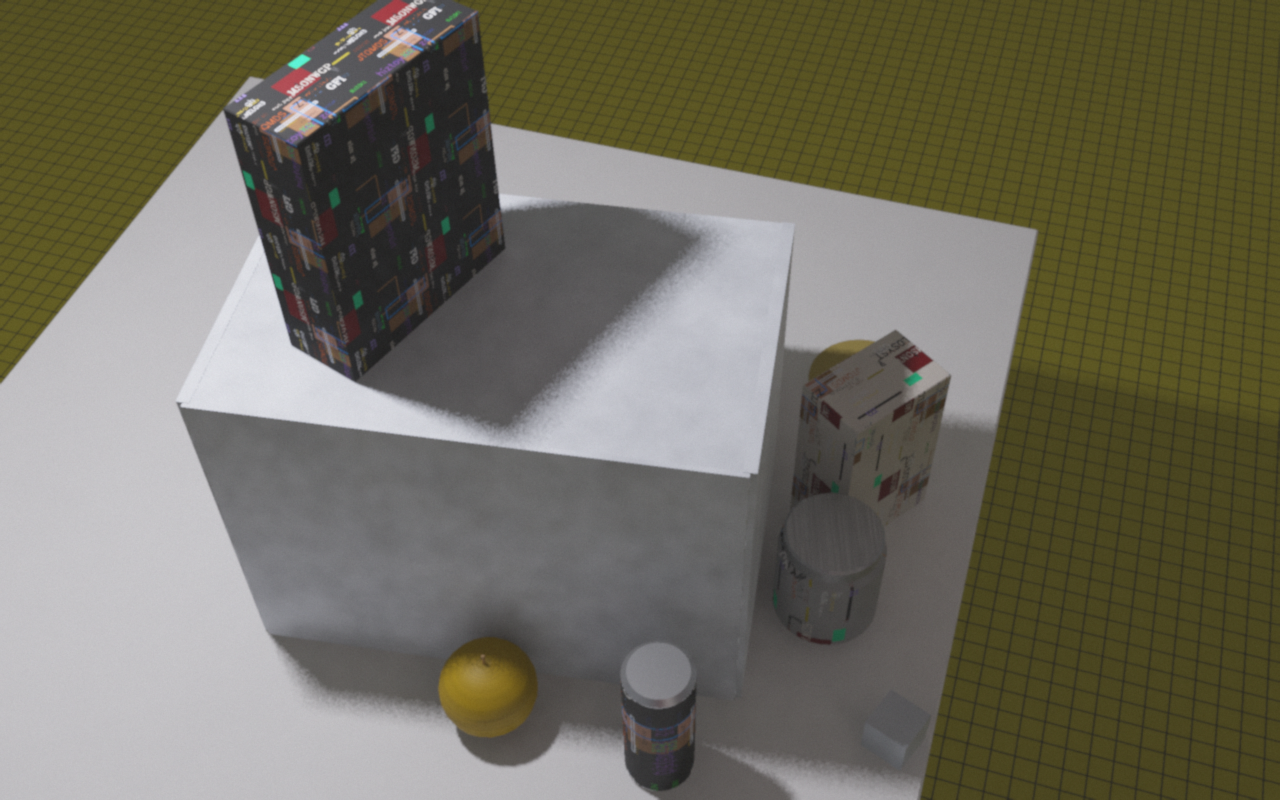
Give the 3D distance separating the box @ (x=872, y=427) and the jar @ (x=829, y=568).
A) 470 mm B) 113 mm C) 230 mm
B)
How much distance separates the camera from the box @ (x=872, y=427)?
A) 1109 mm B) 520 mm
A)
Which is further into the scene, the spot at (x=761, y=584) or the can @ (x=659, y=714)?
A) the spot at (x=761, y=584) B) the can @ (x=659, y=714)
A)
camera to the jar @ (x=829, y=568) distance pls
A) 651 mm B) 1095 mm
B)
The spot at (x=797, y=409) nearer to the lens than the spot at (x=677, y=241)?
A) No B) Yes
A)
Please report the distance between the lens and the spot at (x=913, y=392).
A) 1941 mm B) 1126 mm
B)
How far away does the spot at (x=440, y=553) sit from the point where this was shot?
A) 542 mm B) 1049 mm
B)
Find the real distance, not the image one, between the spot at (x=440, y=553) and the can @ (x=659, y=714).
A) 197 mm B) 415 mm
A)
